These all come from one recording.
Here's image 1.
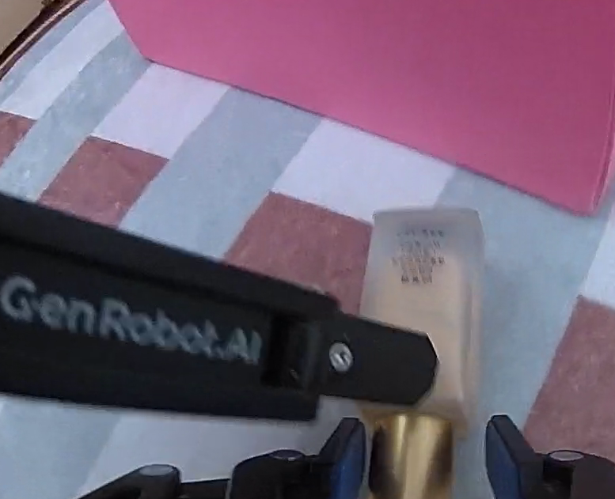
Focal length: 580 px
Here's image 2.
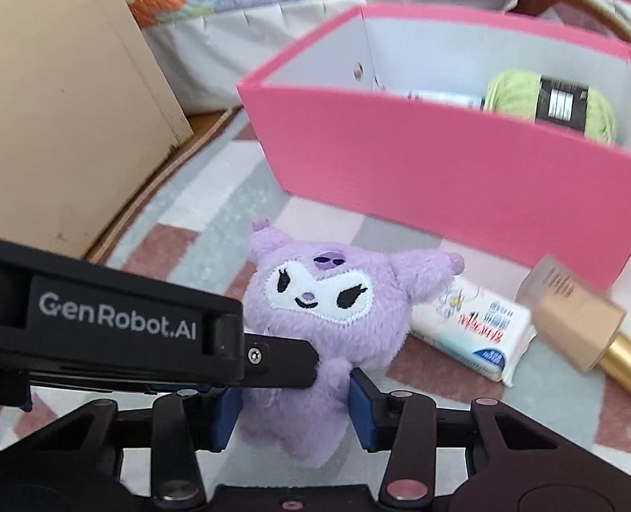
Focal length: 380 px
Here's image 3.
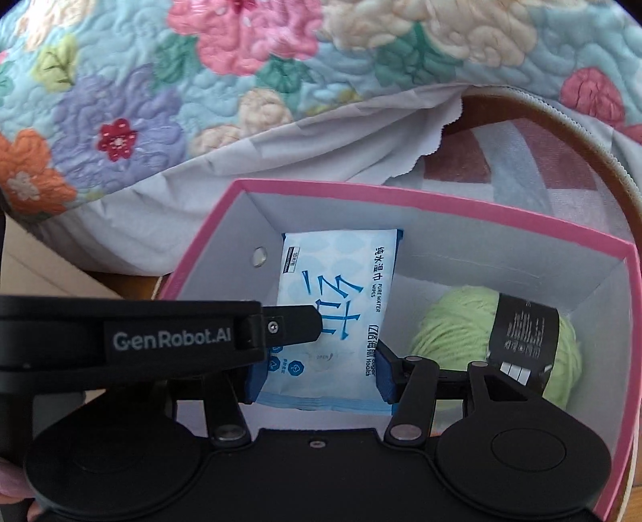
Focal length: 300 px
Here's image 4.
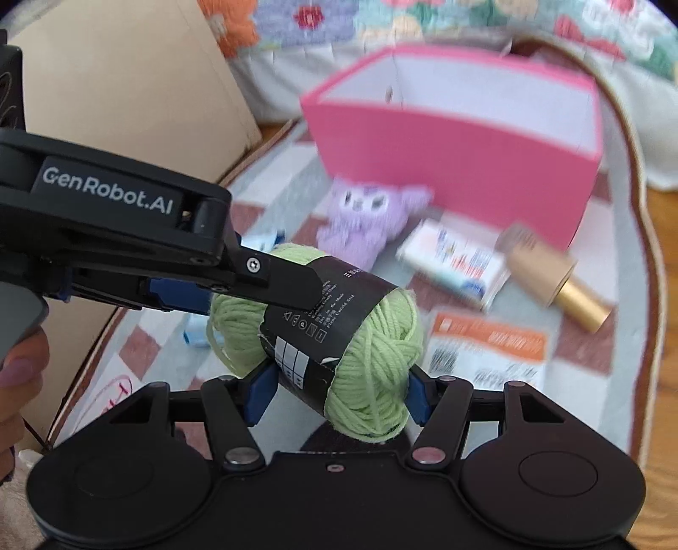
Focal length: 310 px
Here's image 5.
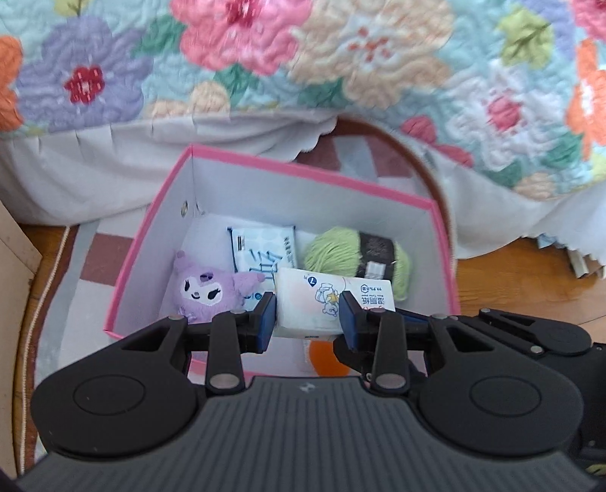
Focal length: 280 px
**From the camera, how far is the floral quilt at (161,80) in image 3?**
~8 inches

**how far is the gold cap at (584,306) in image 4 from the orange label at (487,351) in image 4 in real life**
~4 inches

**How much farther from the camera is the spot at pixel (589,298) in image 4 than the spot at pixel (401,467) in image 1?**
2 inches

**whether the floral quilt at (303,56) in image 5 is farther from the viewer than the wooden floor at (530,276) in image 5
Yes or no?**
no

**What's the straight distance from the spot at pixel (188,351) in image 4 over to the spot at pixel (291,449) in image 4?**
~6 inches

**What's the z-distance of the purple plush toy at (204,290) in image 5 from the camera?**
~10 inches

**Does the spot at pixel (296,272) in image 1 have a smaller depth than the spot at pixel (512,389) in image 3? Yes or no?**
no

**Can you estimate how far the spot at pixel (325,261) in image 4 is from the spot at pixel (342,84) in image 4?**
~11 inches

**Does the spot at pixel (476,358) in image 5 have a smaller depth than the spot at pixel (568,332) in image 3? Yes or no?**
yes

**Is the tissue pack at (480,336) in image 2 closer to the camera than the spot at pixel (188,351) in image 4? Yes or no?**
yes

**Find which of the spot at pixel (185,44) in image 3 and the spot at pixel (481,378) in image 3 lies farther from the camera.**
the spot at pixel (185,44) in image 3

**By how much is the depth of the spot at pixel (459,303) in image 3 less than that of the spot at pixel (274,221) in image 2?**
6 inches

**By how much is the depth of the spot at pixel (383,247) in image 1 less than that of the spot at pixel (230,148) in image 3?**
4 inches

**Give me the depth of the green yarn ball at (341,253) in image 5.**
~11 inches

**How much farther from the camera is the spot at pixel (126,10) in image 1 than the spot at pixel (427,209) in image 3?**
5 inches

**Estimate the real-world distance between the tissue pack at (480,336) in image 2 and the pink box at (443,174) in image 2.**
~4 inches

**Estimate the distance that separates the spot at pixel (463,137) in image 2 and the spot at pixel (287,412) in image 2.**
~6 inches

